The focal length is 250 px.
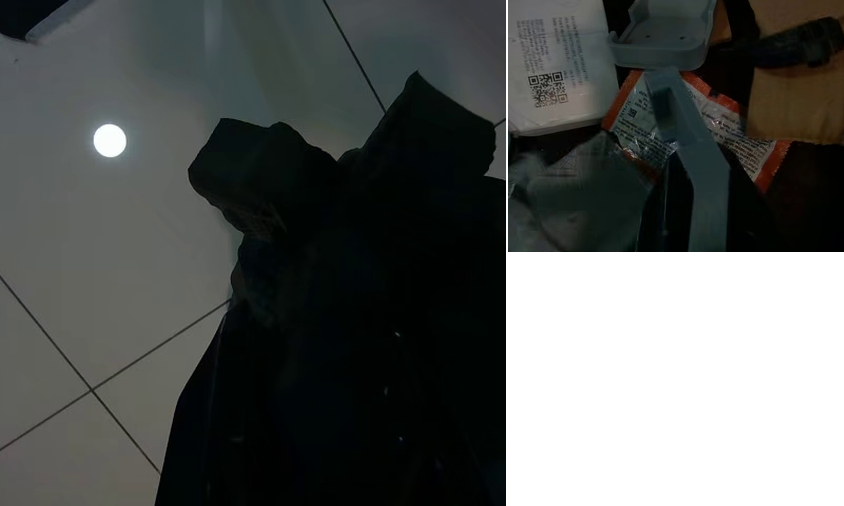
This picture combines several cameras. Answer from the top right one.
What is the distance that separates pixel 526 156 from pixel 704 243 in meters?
0.13

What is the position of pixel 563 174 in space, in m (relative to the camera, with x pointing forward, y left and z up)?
(0.129, 0.057, -0.025)

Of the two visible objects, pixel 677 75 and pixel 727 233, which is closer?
pixel 727 233

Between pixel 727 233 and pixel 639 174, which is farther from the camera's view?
pixel 639 174

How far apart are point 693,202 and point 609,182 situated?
0.242 feet

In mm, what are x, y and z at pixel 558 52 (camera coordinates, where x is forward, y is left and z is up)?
(144, 68, 42)

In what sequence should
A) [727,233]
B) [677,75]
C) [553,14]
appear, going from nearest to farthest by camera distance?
[727,233]
[677,75]
[553,14]

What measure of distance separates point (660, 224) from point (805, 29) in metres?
0.11

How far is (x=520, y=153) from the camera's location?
5.96 inches

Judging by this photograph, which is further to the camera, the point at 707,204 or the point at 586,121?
the point at 586,121

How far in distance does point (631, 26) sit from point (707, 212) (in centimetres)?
13.0

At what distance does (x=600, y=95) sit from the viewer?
5.77 inches

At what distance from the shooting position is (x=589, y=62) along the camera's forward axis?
0.15m

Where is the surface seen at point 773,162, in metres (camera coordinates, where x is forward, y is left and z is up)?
(0.139, -0.053, -0.020)

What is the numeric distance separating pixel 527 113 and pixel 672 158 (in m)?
0.10

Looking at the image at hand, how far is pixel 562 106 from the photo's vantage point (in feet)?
0.47

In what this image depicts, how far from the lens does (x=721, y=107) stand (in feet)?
0.47

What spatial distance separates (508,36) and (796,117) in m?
0.17

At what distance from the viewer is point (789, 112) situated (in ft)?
0.42

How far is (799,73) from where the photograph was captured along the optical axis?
129 millimetres

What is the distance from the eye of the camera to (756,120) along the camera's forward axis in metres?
0.13

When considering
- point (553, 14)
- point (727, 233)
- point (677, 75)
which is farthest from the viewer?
point (553, 14)

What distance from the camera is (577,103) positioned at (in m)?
0.14
